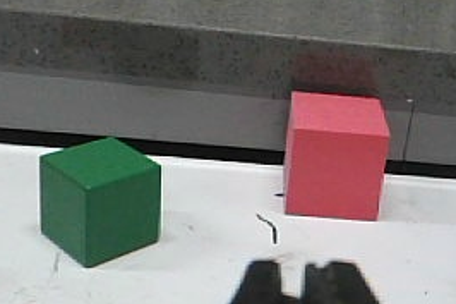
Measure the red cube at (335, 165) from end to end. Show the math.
Real size ≈ 7.8 cm
Edge pixels: (331, 217), (341, 97)
Size in the image = √((341 - 331)² + (217 - 97)²) = 120 px
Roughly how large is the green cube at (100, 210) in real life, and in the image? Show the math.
Real size ≈ 6.9 cm
Edge pixels: (100, 139), (100, 261)
Size in the image = 261 - 139 = 122 px
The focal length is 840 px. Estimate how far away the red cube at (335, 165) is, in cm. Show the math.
Distance from the camera = focal length · real size / size in the image = 840 · 7.8 / 120 = 54.6 cm
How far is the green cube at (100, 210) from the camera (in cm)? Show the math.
Distance from the camera = focal length · real size / size in the image = 840 · 6.9 / 122 = 47.5 cm
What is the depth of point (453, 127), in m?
0.586
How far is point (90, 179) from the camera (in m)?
0.442
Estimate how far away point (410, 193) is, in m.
0.573
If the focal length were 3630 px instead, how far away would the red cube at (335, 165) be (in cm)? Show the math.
Distance from the camera = focal length · real size / size in the image = 3630 · 7.8 / 120 = 235.9 cm
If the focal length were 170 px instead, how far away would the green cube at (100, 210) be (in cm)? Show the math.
Distance from the camera = focal length · real size / size in the image = 170 · 6.9 / 122 = 9.6 cm
